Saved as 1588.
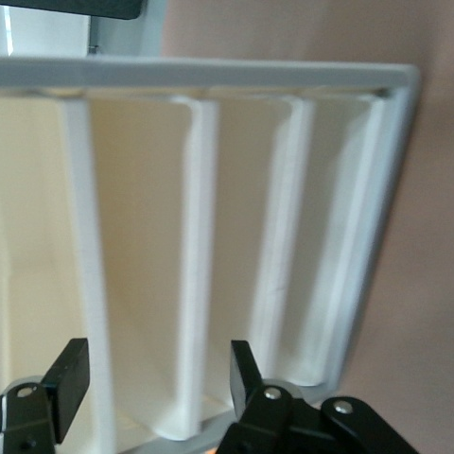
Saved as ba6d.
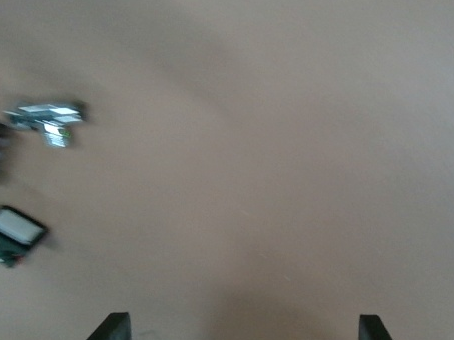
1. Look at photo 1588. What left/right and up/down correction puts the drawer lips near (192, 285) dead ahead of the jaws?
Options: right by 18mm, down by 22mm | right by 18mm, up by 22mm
right by 18mm, up by 22mm
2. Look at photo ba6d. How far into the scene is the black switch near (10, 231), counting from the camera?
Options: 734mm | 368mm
368mm
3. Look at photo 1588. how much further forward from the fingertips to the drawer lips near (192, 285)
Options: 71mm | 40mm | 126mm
71mm
